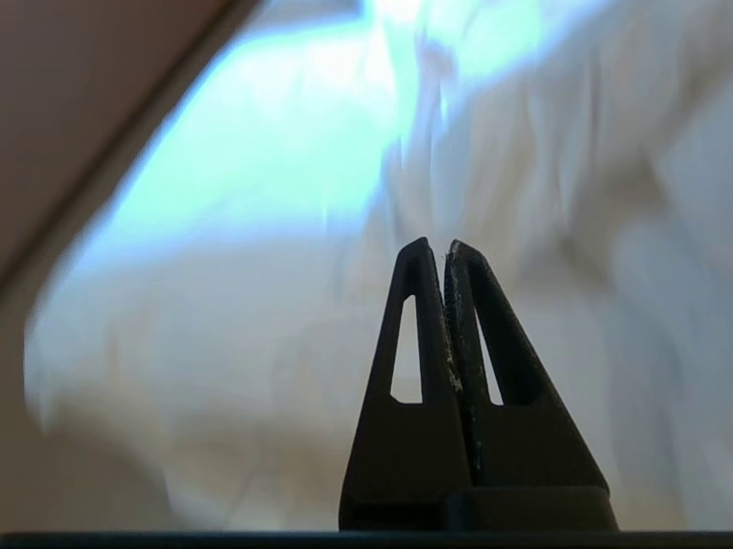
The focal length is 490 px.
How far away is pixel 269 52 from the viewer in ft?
2.440

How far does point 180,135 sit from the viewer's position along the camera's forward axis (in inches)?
25.88

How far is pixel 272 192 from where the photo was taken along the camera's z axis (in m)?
0.544

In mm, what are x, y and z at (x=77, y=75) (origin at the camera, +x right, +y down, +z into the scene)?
(-799, -553, 1435)

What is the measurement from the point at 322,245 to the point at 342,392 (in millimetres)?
145

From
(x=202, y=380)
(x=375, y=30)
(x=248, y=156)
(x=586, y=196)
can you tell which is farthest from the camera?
(x=375, y=30)

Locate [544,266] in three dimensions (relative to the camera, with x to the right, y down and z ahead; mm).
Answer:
(163, -7, 439)

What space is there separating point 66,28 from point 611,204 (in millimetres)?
1544

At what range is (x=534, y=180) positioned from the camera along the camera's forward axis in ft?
1.210

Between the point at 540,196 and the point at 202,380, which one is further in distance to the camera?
the point at 202,380

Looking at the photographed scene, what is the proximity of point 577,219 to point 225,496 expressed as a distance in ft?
1.529

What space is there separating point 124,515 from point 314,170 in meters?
0.772

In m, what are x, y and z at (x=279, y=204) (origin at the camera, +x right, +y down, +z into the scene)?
(-0.090, -0.074, 0.529)

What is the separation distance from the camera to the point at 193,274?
0.488 meters

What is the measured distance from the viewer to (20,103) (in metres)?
1.286

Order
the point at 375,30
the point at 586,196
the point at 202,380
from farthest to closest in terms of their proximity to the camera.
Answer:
the point at 375,30 > the point at 202,380 > the point at 586,196

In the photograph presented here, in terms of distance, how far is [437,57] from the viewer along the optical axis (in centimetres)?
46.0

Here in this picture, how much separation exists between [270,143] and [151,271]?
20.9 cm

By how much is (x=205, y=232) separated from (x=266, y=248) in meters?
0.075

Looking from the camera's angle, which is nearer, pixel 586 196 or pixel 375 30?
pixel 586 196

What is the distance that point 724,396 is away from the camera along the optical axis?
241 mm

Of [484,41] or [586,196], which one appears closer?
[586,196]

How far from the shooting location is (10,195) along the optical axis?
1281mm
